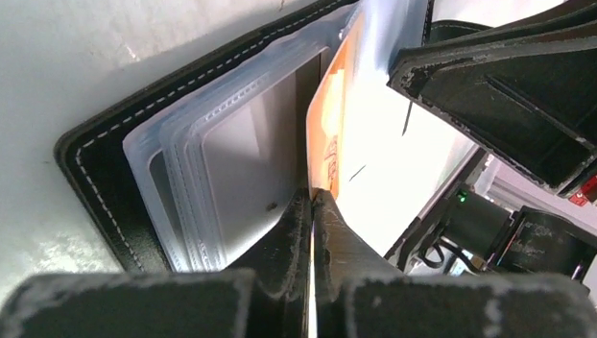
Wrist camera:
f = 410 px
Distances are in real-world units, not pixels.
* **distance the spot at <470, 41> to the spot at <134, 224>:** 14cm
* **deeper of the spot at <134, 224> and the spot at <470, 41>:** the spot at <470, 41>
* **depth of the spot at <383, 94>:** 19cm
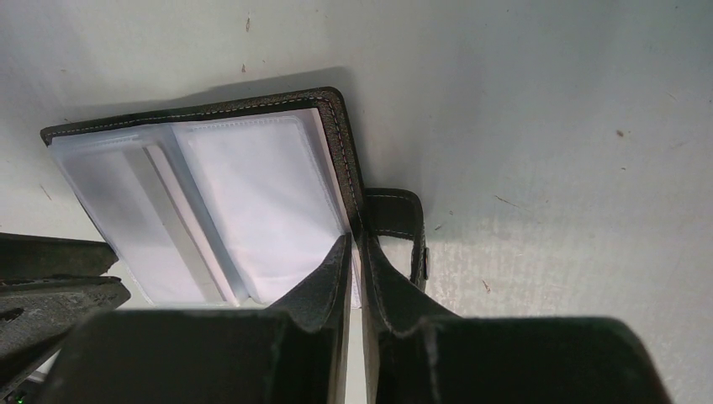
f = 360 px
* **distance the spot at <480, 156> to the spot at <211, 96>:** 10cm
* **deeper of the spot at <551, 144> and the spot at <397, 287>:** the spot at <551, 144>
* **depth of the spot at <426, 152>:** 13cm
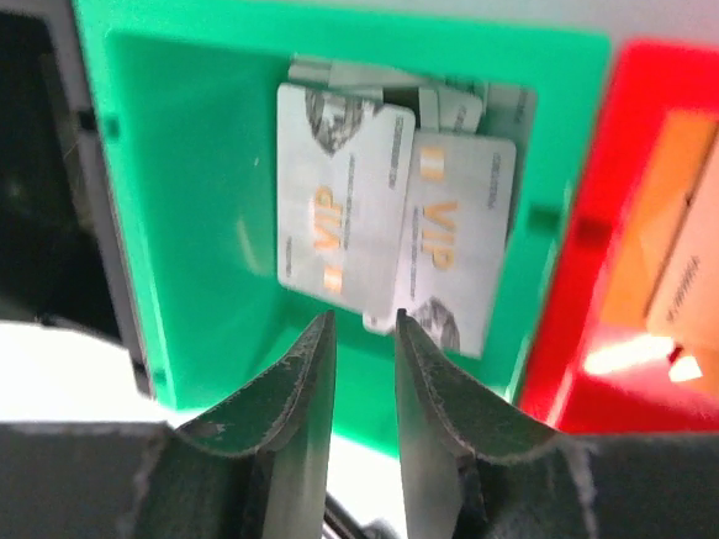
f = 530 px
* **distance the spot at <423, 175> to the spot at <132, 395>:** 28cm
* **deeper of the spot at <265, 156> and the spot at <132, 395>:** the spot at <132, 395>
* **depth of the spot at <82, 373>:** 38cm
